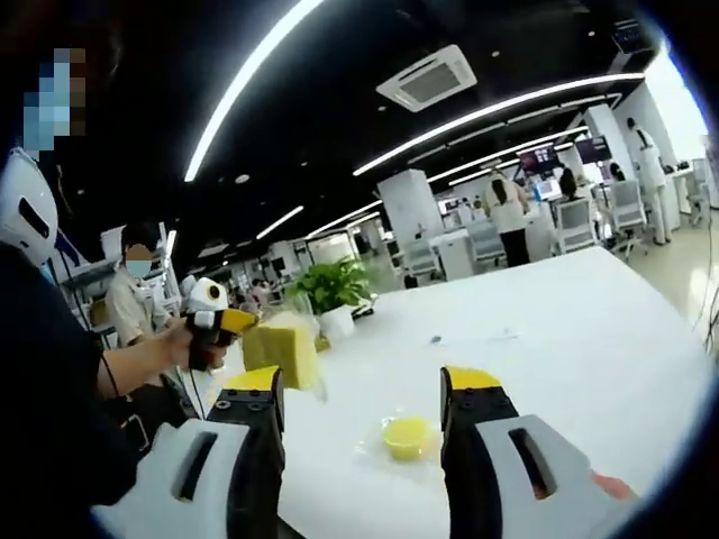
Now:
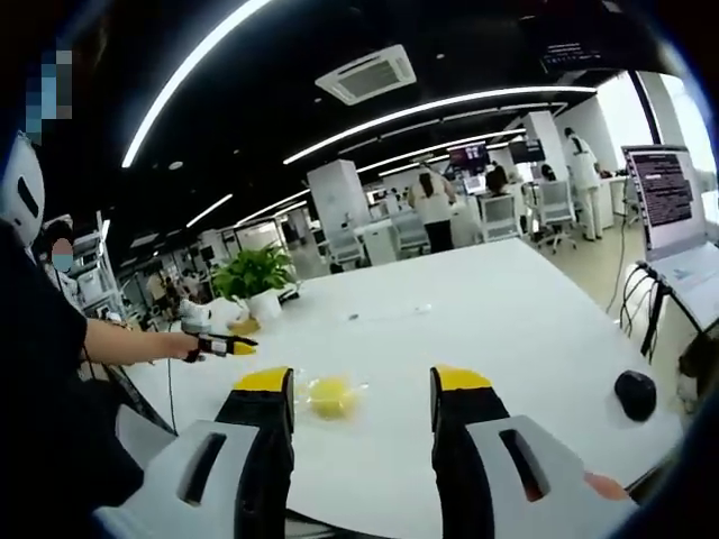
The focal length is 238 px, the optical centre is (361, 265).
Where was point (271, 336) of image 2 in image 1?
[342, 357]
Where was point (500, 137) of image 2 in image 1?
[564, 137]
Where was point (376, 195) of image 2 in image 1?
[448, 205]
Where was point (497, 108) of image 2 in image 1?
[558, 105]
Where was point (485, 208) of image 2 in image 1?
[561, 214]
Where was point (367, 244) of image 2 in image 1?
[442, 255]
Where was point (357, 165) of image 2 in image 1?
[427, 174]
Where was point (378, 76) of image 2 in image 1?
[438, 80]
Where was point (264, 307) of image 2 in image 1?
[336, 324]
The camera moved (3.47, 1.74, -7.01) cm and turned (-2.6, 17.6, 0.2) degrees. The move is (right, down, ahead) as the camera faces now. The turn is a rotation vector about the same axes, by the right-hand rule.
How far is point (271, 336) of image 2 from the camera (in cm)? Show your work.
In image 1: (342, 357)
Lens distortion: too large to triangulate
Depth by eye ≈ 78.7 cm
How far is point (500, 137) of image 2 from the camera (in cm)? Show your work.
In image 1: (564, 137)
Lens distortion: too large to triangulate
Depth by eye ≈ 511.5 cm
